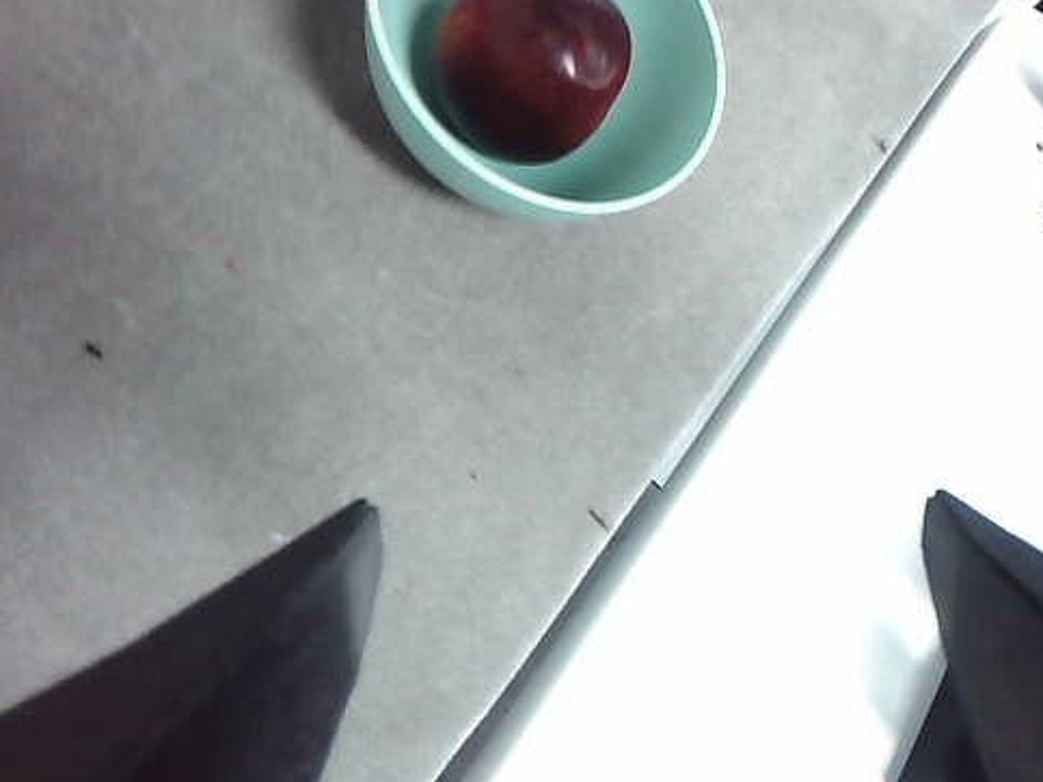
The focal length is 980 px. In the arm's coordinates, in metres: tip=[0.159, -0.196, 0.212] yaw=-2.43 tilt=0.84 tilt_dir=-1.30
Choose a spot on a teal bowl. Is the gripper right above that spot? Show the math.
Teal bowl: pixel (670, 135)
Going straight down, the gripper lands at: (373, 617)
Gap right in the image: about 0.077 m
Gap up in the image: about 0.158 m
Image right, in the arm's axes = (cos(yaw), sin(yaw)) = (cos(-2.43), sin(-2.43)) = (-0.757, -0.653)
Image up, in the arm's axes = (-sin(yaw), cos(yaw)) = (0.653, -0.757)
Move = gap right * image right + gap up * image up = 0.077 * (-0.757, -0.653) + 0.158 * (0.653, -0.757) = (0.045, -0.170) m
New position = tip + move = (0.159, -0.196) + (0.045, -0.170) = (0.204, -0.366) m
Distance to move = sqrt(0.045^2 + (-0.170)^2) = 0.176 m
Lined up (within 0.02 m)? 0.176 >= 0.02, so no
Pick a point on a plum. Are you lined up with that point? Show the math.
Plum: pixel (532, 57)
Going straight down, the gripper lands at: (373, 617)
Gap right in the image: about 0.019 m
Gap up in the image: about 0.159 m
Image right, in the arm's axes = (cos(yaw), sin(yaw)) = (cos(-2.43), sin(-2.43)) = (-0.757, -0.653)
Image up, in the arm's axes = (-sin(yaw), cos(yaw)) = (0.653, -0.757)
Move = gap right * image right + gap up * image up = 0.019 * (-0.757, -0.653) + 0.159 * (0.653, -0.757) = (0.089, -0.133) m
New position = tip + move = (0.159, -0.196) + (0.089, -0.133) = (0.248, -0.329) m
Distance to move = sqrt(0.089^2 + (-0.133)^2) = 0.160 m
Lined up (within 0.02 m)? 0.160 >= 0.02, so no
